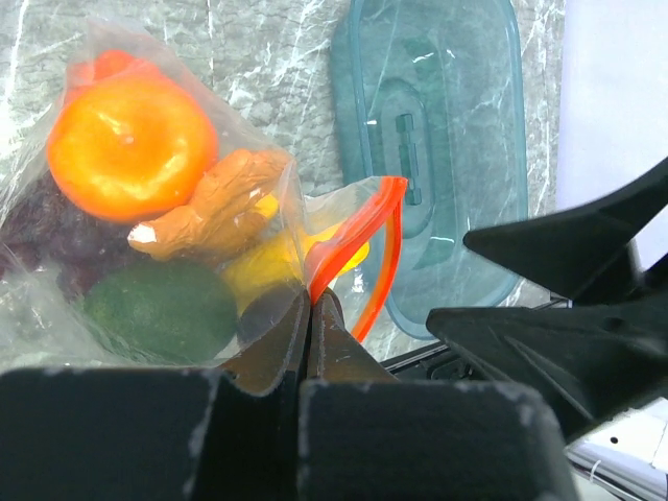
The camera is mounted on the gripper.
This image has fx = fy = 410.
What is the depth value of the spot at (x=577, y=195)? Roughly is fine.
Approx. 72 centimetres.
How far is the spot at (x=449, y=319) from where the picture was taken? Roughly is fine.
Approx. 19 centimetres.
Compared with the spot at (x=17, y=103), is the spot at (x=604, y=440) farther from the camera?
Yes.
